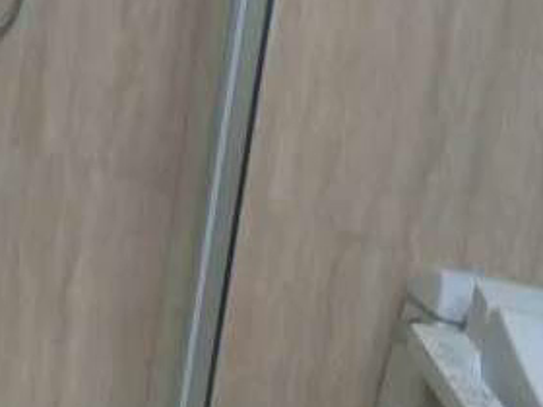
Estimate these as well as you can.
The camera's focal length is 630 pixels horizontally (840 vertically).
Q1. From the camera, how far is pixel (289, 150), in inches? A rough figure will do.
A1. 49 inches, roughly.

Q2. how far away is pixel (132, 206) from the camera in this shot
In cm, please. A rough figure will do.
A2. It's roughly 117 centimeters from the lens.

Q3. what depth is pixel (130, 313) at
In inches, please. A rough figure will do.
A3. About 46 inches.

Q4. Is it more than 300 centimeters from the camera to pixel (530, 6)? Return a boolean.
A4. false

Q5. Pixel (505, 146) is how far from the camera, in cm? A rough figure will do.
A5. Estimated at 133 centimeters.

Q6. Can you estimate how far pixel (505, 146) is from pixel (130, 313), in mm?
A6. ~772 millimeters

